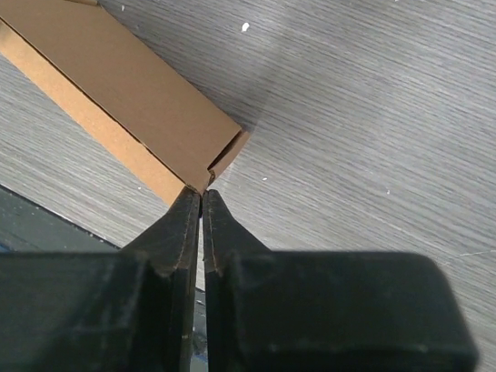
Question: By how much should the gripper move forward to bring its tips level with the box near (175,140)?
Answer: 24 millimetres

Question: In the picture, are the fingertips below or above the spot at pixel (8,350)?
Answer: above

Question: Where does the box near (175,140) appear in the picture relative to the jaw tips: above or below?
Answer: above

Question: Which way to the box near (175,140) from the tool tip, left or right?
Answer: left

